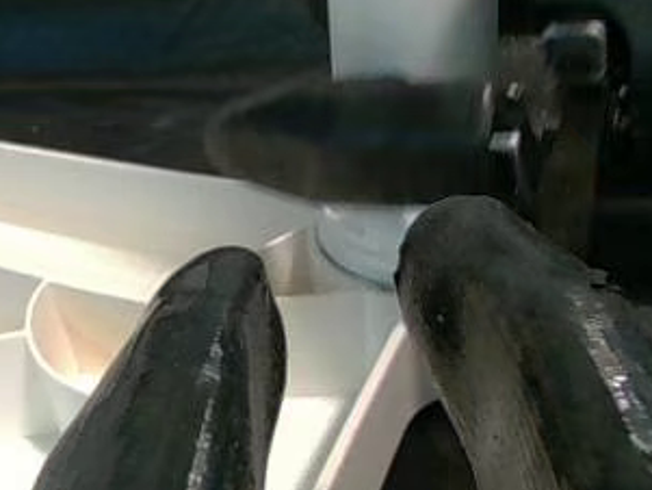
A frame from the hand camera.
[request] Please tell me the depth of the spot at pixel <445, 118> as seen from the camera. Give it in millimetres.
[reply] 160 mm
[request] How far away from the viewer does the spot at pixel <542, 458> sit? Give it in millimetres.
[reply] 66 mm
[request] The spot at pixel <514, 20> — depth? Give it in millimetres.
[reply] 171 mm
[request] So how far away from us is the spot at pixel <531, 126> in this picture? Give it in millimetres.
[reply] 164 mm
